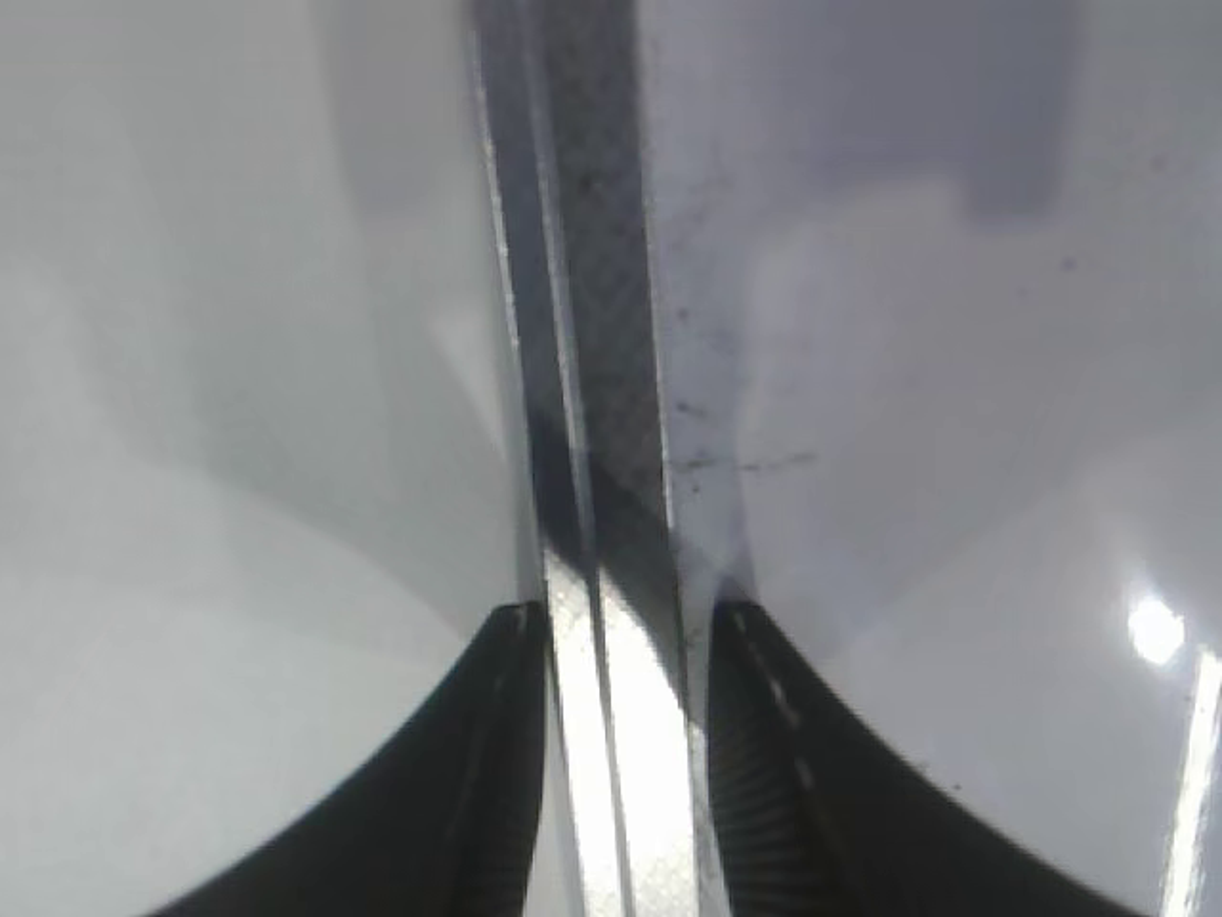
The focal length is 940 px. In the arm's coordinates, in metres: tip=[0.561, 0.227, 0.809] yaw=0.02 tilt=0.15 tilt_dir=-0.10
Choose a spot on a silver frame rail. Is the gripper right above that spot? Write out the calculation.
Silver frame rail: pixel (602, 575)
Going straight down, the gripper lands at: (621, 647)
Gap right in the picture ≈ -0.002 m
Gap up in the picture ≈ 0.011 m
Picture right, in the arm's axes = (cos(yaw), sin(yaw)) = (cos(0.02), sin(0.02)) = (1.000, 0.020)
Picture up, in the arm's axes = (-sin(yaw), cos(yaw)) = (-0.020, 1.000)
Move = gap right * picture right + gap up * picture up = -0.002 * (1.000, 0.020) + 0.011 * (-0.020, 1.000) = (-0.002, 0.011) m
New position = tip + move = (0.561, 0.227) + (-0.002, 0.011) = (0.559, 0.238) m
Distance to move = sqrt((-0.002)^2 + 0.011^2) = 0.011 m
Lined up (within 0.02 m)? 0.011 < 0.02, so yes
